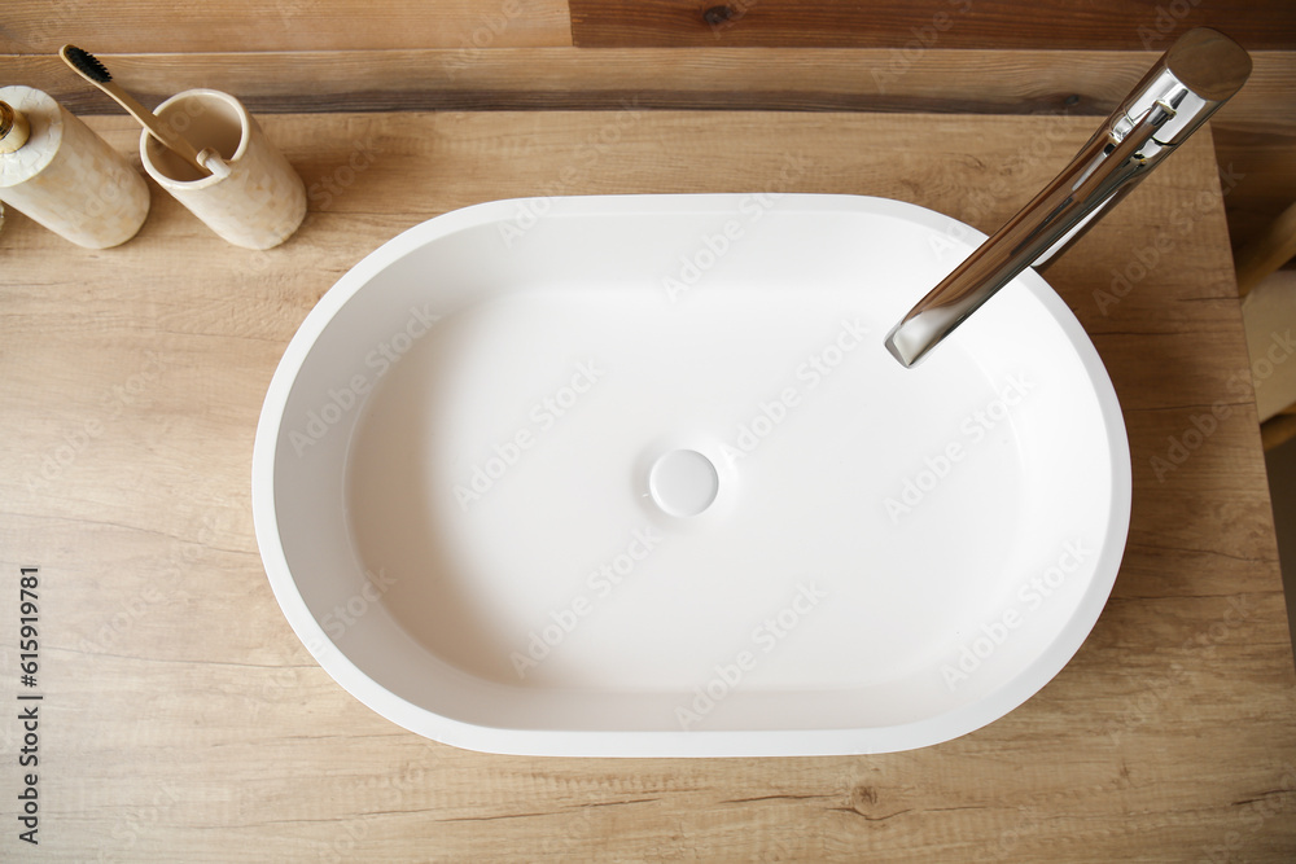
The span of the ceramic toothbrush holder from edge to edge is 6.6 centimetres.
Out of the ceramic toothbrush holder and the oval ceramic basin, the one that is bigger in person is the oval ceramic basin.
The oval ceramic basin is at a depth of 59.4 centimetres.
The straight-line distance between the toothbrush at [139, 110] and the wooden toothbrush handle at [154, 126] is 1.7 centimetres.
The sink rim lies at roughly 50.9 centimetres from the camera.
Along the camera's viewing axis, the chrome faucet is 44.1 centimetres out.
